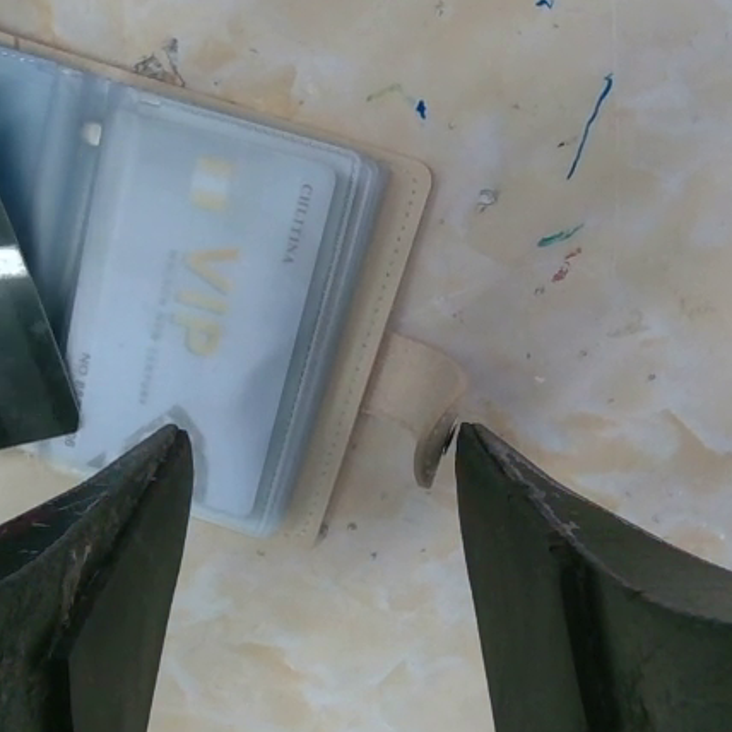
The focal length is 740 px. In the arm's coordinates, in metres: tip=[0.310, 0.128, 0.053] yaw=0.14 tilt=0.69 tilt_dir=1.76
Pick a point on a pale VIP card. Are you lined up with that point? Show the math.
Pale VIP card: pixel (207, 216)
Going straight down, the gripper lands at: (329, 399)
Gap right in the image ≈ -0.028 m
Gap up in the image ≈ 0.043 m
Image right, in the arm's axes = (cos(yaw), sin(yaw)) = (cos(0.14), sin(0.14)) = (0.990, 0.140)
Image up, in the arm's axes = (-sin(yaw), cos(yaw)) = (-0.140, 0.990)
Move = gap right * image right + gap up * image up = -0.028 * (0.990, 0.140) + 0.043 * (-0.140, 0.990) = (-0.034, 0.039) m
Goal = tip + move = (0.310, 0.128) + (-0.034, 0.039) = (0.276, 0.167) m
Length of the move = sqrt((-0.034)^2 + 0.039^2) = 0.052 m
Lined up (within 0.02 m)? 0.052 >= 0.02, so no
